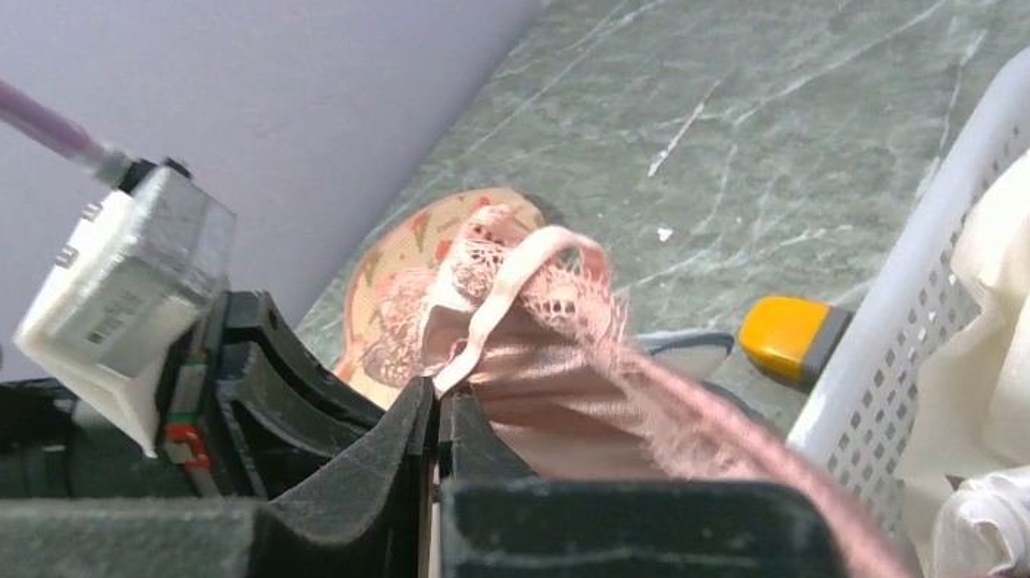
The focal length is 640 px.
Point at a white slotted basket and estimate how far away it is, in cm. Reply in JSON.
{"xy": [852, 428], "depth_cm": 26.0}
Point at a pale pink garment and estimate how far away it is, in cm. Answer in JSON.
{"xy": [509, 319], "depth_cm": 13.4}
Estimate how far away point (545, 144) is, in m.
0.612
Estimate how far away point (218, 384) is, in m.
0.191
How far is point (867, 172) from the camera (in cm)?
41.5
